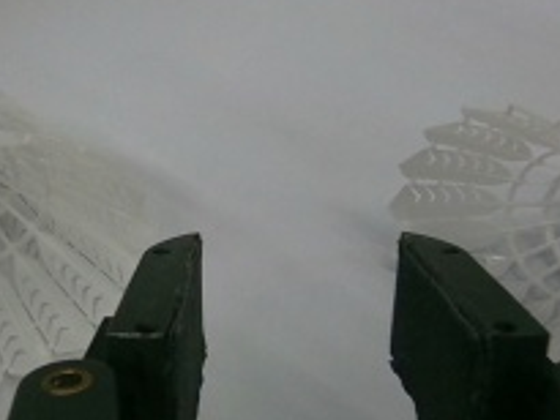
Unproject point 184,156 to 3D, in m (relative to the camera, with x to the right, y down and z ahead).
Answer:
(-0.030, -0.016, 0.185)

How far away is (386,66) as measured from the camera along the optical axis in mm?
216

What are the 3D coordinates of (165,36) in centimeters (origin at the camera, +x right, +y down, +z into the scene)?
(-4.2, -6.3, 22.0)

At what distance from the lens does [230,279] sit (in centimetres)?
16.0

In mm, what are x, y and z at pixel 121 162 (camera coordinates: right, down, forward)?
(-49, -15, 182)

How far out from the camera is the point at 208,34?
22.2 centimetres

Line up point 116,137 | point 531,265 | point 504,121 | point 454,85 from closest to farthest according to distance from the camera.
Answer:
point 504,121, point 531,265, point 116,137, point 454,85

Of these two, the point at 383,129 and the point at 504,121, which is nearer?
the point at 504,121

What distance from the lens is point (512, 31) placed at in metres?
0.232

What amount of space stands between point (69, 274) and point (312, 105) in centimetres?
9.7

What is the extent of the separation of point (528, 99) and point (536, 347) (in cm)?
15.8

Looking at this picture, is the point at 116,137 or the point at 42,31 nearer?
the point at 116,137

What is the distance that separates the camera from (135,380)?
7.0 centimetres

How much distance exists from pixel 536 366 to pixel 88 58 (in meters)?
0.185

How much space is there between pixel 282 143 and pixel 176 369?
12.6 cm

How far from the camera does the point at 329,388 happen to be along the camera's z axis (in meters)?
0.143

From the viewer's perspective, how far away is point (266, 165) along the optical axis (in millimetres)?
185

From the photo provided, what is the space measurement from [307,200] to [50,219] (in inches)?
2.94

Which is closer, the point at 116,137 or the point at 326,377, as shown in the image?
the point at 326,377

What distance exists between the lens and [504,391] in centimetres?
7.2

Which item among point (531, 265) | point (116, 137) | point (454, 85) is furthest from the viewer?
point (454, 85)

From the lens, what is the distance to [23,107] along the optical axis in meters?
0.194

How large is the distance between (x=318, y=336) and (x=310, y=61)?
10.7 cm
